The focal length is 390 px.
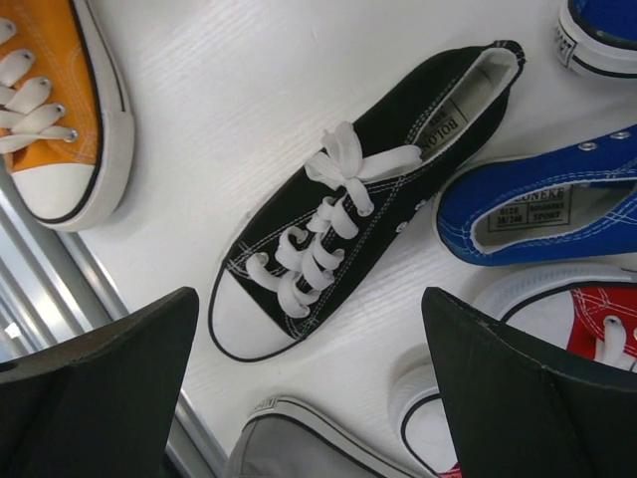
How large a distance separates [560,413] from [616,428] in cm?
1.2

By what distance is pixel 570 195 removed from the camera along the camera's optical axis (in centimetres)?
23.6

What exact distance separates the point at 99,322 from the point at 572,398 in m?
0.356

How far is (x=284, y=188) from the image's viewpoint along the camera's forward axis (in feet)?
0.833

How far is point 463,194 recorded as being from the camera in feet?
0.707

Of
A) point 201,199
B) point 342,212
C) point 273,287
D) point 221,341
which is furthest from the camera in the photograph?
point 201,199

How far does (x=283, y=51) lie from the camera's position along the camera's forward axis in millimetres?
261

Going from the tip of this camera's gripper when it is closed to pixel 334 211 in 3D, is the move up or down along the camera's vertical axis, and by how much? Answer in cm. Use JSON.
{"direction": "up", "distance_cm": 3.6}

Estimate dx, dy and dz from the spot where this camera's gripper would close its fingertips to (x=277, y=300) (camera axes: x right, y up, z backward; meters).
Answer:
(-0.022, -0.016, -0.097)

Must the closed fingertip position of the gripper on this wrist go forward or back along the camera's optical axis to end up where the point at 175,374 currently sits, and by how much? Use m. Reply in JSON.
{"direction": "back", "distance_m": 0.024}

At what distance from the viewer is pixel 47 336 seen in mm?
338

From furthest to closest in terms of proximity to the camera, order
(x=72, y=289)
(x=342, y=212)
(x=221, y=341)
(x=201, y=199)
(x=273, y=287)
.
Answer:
1. (x=72, y=289)
2. (x=201, y=199)
3. (x=221, y=341)
4. (x=273, y=287)
5. (x=342, y=212)

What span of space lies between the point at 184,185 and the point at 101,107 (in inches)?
2.94

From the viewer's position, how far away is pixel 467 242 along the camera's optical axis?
0.623 feet

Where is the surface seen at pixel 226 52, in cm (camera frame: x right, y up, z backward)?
(-6.3, 13.1, -26.7)

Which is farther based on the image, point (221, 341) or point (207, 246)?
point (207, 246)

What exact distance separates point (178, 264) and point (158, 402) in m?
0.206

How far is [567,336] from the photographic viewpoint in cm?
22.5

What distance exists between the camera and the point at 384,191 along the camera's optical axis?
201 millimetres

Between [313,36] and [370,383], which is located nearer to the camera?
[313,36]

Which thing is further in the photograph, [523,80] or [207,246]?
[207,246]

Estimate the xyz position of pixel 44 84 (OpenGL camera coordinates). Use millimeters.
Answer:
(-176, 101, -247)

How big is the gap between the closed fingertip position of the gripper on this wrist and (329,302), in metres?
0.106

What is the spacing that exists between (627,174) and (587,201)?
0.188ft

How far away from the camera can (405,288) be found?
280 mm

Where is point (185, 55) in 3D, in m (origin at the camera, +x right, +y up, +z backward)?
(-0.093, 0.132, -0.272)

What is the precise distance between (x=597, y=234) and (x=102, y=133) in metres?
0.308
